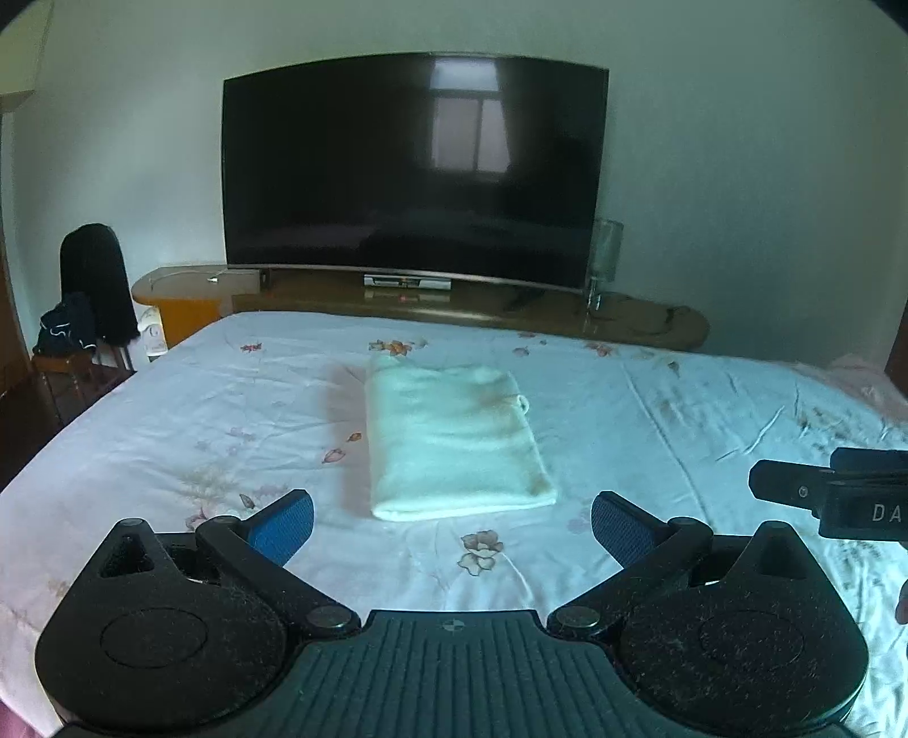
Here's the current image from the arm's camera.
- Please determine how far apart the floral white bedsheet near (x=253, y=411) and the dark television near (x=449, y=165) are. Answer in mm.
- 896mm.
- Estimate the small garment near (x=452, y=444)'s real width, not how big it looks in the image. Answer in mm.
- 176mm.
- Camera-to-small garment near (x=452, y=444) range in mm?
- 440mm.
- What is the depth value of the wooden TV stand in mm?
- 1200mm.
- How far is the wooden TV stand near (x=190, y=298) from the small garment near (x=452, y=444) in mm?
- 1224mm.
